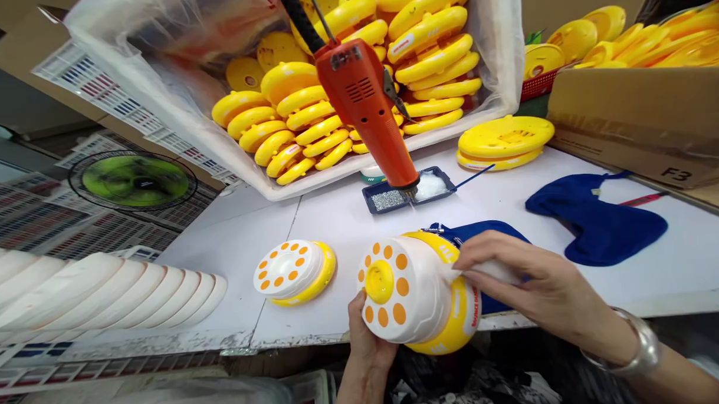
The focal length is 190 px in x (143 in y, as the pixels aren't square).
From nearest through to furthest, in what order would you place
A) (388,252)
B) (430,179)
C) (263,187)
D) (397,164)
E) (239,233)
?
(397,164), (388,252), (430,179), (263,187), (239,233)

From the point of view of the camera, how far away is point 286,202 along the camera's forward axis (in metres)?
0.82

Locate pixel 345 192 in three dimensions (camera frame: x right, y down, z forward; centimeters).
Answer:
(-4.9, -4.7, 68.6)

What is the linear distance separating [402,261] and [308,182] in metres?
0.51

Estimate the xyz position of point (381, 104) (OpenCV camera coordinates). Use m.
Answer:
(0.019, -0.110, 0.157)

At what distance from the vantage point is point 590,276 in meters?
0.24

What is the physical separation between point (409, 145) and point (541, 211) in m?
0.37

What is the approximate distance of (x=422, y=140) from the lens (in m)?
0.53

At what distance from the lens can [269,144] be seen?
1.875 feet

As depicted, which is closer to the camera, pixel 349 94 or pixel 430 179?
pixel 349 94

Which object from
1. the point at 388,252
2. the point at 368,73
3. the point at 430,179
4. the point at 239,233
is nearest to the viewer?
the point at 368,73

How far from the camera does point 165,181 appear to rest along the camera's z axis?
126.5cm

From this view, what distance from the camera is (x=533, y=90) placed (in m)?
0.59

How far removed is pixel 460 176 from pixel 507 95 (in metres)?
0.28

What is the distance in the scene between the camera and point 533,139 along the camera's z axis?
37.2 centimetres

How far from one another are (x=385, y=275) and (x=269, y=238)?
0.56 metres

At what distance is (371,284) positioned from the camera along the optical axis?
24.7 cm

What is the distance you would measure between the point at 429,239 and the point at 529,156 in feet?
1.30

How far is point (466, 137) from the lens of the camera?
0.47 metres

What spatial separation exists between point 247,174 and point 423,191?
1.798 ft

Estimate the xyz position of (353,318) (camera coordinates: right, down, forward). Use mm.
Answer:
(-7, 210, 253)

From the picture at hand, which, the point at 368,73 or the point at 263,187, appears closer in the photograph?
the point at 368,73
